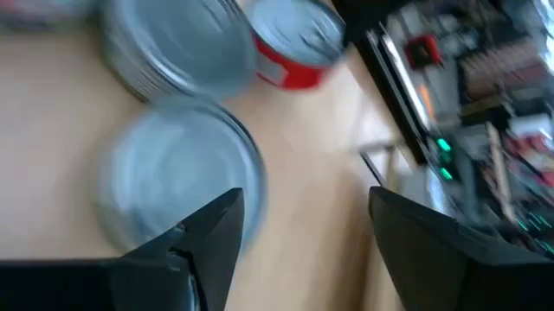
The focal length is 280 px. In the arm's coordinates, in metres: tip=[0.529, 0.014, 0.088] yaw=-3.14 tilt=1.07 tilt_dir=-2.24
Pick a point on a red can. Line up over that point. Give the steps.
Red can: pixel (297, 25)
Spot straight below the gripper: (183, 222)
Error right in the image ≈ 0.042 m
Error up in the image ≈ 0.148 m
Image right, in the arm's axes = (cos(yaw), sin(yaw)) = (cos(-3.14), sin(-3.14)) = (-1.000, -0.002)
Image up, in the arm's axes = (-sin(yaw), cos(yaw)) = (0.002, -1.000)
Move = error right × image right + error up × image up = 0.042 × (-1.000, -0.002) + 0.148 × (0.002, -1.000) = (-0.042, -0.148) m
Target = tip + move = (0.529, 0.014) + (-0.042, -0.148) = (0.487, -0.134) m
Distance to move = √((-0.042)² + (-0.148)²) = 0.154 m
Lined up before moving (within 0.02 m)? 0.154 ≥ 0.02, so no
